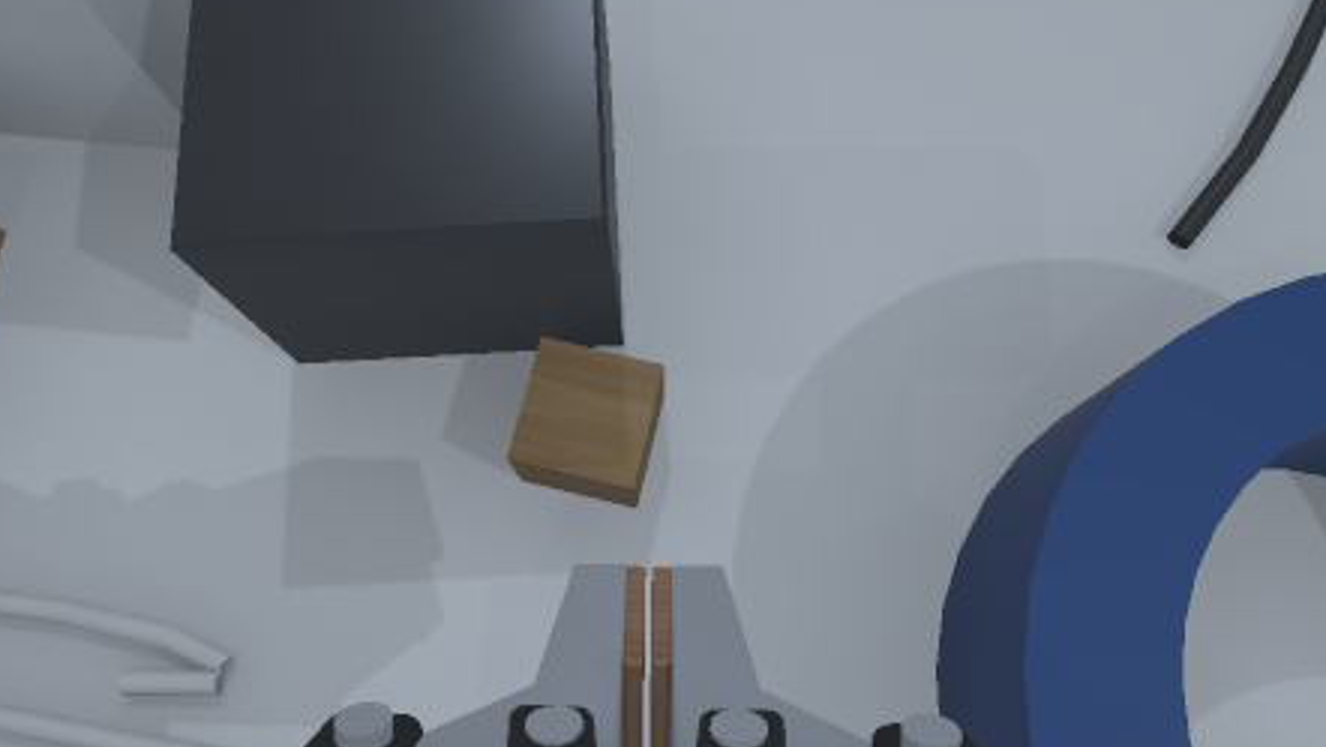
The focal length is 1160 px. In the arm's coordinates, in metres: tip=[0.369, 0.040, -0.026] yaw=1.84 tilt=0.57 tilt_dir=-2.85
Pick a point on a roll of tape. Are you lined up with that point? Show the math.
Roll of tape: at (1129, 547)
Where the gripper would land: (654, 647)
Offset right in the picture ≈ 0.059 m
Offset up in the picture ≈ 0.012 m
Picture right, in the arm's axes = (cos(yaw), sin(yaw)) = (cos(1.84), sin(1.84)) = (-0.266, 0.964)
Picture up, in the arm's axes = (-sin(yaw), cos(yaw)) = (-0.964, -0.266)
Move = offset right * picture right + offset up * picture up = 0.059 * (-0.266, 0.964) + 0.012 * (-0.964, -0.266) = (-0.027, 0.054) m
New position = tip + move = (0.369, 0.040) + (-0.027, 0.054) = (0.342, 0.094) m
Length of the move = sqrt((-0.027)^2 + 0.054^2) = 0.060 m
Lined up (within 0.02 m)? 0.060 >= 0.02, so no
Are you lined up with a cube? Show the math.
Cube: at (589, 421)
Where the gripper would land: (654, 647)
Offset right in the picture ≈ -0.011 m
Offset up in the picture ≈ 0.033 m
Picture right, in the arm's axes = (cos(yaw), sin(yaw)) = (cos(1.84), sin(1.84)) = (-0.266, 0.964)
Picture up, in the arm's axes = (-sin(yaw), cos(yaw)) = (-0.964, -0.266)
Move = offset right * picture right + offset up * picture up = -0.011 * (-0.266, 0.964) + 0.033 * (-0.964, -0.266) = (-0.029, -0.019) m
New position = tip + move = (0.369, 0.040) + (-0.029, -0.019) = (0.340, 0.021) m
Length of the move = sqrt((-0.029)^2 + (-0.019)^2) = 0.035 m
Lined up (within 0.02 m)? 0.035 >= 0.02, so no
